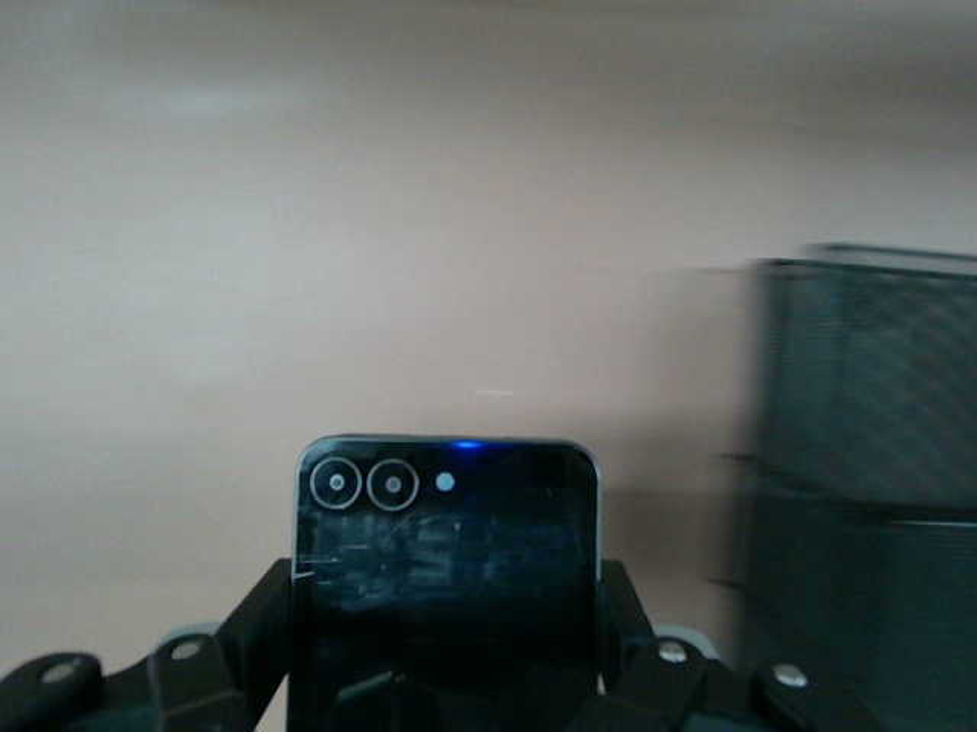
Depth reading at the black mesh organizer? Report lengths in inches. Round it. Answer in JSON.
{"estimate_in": 12}
